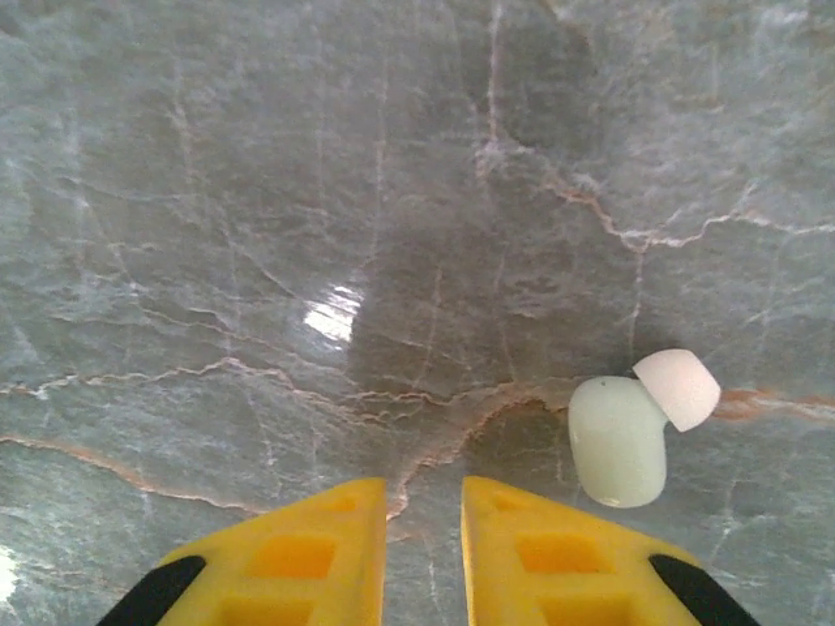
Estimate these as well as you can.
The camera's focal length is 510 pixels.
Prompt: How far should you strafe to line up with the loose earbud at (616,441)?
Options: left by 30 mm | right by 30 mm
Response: right by 30 mm

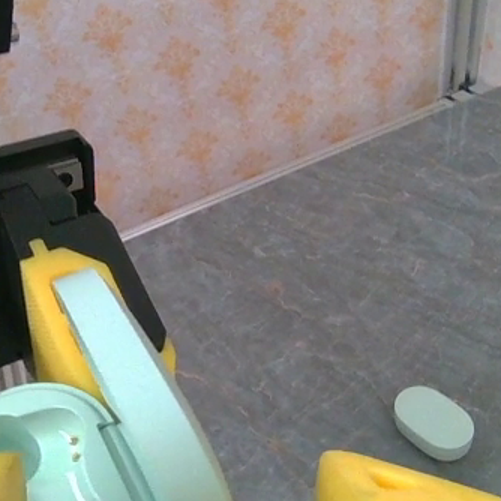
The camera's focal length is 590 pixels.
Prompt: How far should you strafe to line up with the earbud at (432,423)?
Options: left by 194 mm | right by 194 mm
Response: right by 194 mm

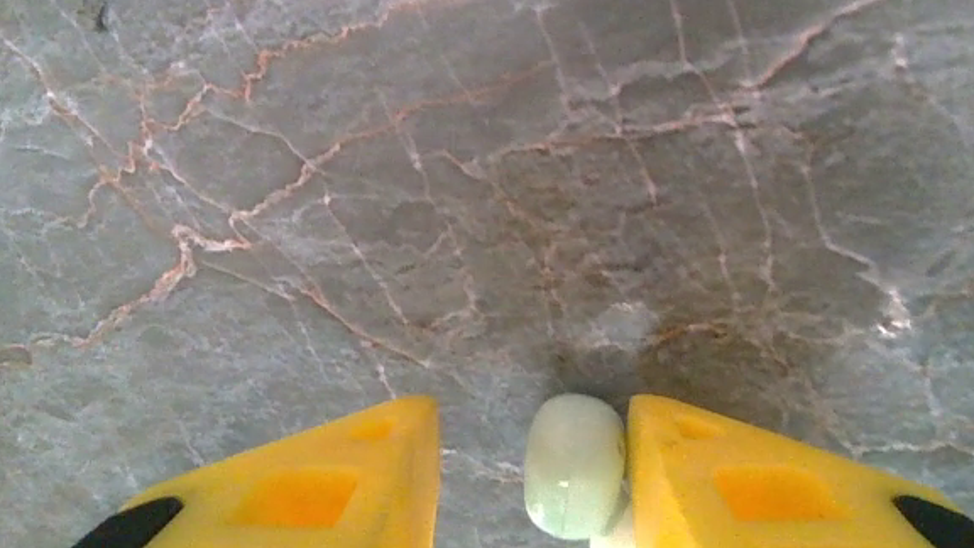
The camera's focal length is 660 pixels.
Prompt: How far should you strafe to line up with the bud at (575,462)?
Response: Right by 6 mm.

